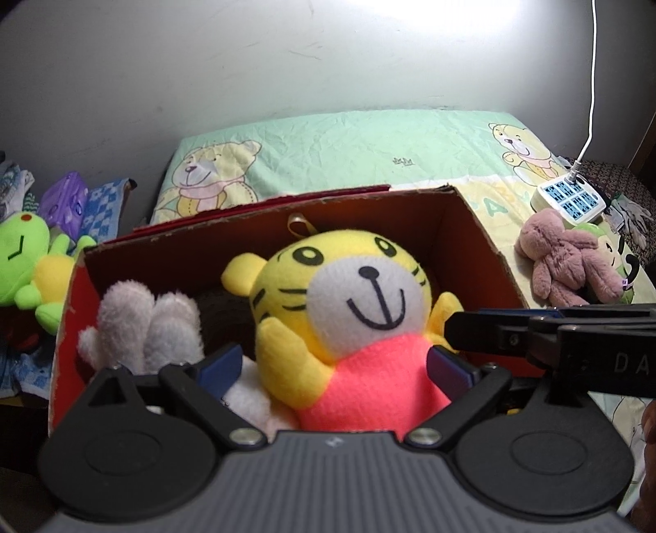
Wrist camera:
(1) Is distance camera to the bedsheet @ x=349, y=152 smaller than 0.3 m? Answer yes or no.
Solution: No
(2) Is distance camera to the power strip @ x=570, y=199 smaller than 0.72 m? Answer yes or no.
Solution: Yes
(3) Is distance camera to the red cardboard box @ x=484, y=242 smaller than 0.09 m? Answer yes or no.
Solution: No
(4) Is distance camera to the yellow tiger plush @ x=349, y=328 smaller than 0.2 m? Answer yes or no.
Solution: Yes
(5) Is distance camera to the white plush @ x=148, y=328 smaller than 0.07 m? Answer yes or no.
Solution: No
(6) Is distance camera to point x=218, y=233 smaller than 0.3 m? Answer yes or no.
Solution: Yes
